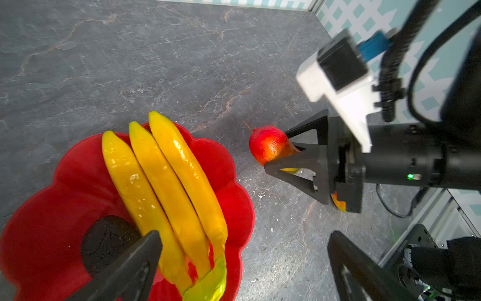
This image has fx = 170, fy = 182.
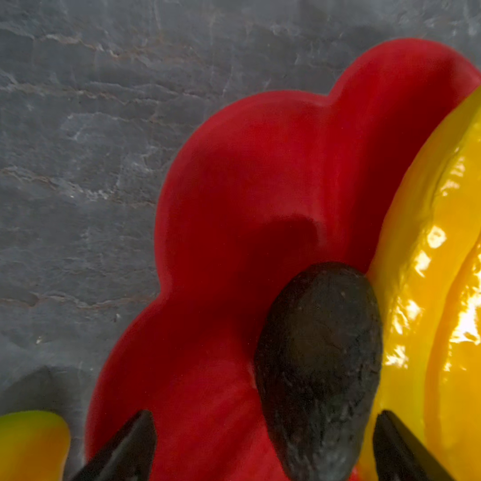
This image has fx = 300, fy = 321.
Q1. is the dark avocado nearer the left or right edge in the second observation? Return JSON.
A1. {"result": "right"}

